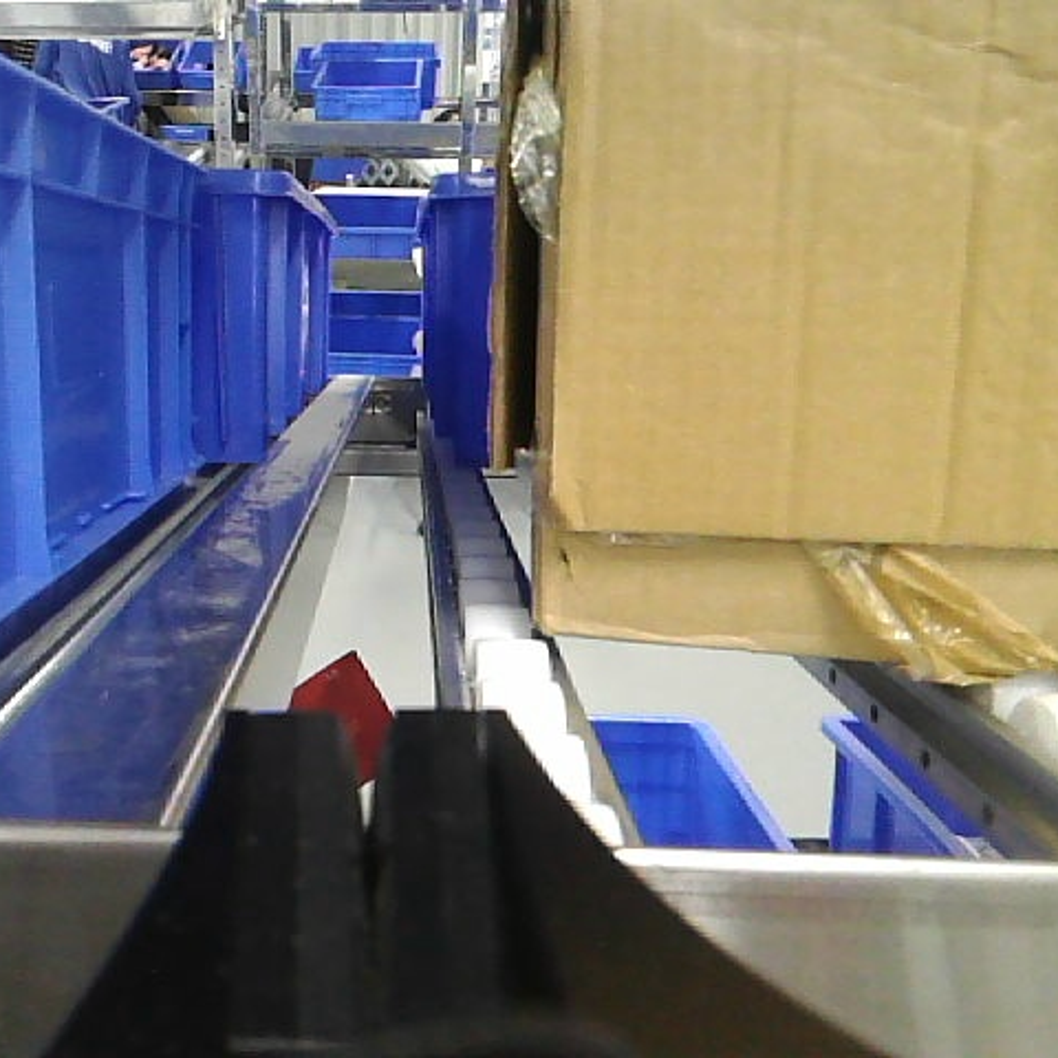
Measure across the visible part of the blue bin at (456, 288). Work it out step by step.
Real size ~ 16.2 cm
Endpoints: (456, 177), (456, 457)
Apparent size = 457 - 177 = 280 px
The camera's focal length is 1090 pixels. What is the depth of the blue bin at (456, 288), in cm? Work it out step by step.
Distance from the camera = focal length * real size / apparent size = 1090 * 16.2 / 280 = 63.1 cm
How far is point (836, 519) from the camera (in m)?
0.303
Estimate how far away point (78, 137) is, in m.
0.373
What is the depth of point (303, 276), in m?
0.743
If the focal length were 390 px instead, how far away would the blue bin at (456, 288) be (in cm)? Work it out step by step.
Distance from the camera = focal length * real size / apparent size = 390 * 16.2 / 280 = 22.6 cm
